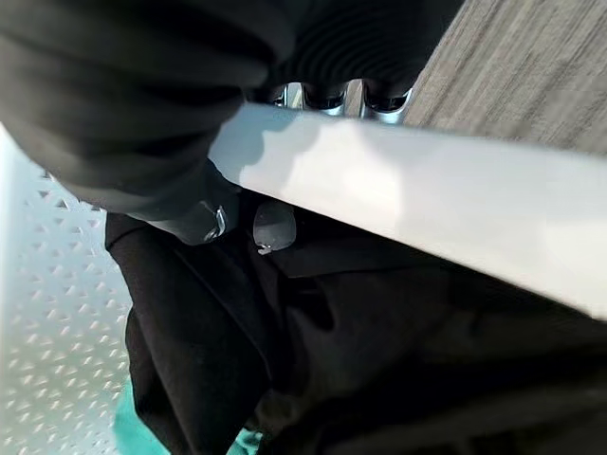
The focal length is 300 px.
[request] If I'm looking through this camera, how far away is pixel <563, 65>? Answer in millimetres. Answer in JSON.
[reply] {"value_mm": 540}
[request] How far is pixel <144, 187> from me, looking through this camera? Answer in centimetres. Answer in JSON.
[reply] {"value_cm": 7}
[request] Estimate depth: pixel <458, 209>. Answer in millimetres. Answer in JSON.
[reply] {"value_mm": 61}
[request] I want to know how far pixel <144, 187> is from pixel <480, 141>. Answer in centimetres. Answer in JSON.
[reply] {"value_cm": 7}
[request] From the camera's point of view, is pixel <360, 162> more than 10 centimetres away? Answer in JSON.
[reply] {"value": false}
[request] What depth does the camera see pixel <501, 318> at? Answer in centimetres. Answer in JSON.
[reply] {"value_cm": 10}
